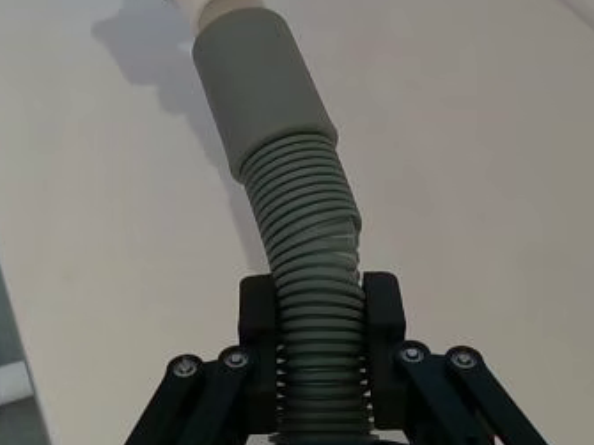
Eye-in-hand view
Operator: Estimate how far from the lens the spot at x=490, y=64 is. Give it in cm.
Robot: roughly 49 cm
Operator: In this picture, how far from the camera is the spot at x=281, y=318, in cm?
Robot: roughly 17 cm
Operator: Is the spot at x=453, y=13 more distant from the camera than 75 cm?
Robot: no
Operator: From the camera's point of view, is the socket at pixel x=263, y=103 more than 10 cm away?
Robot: yes
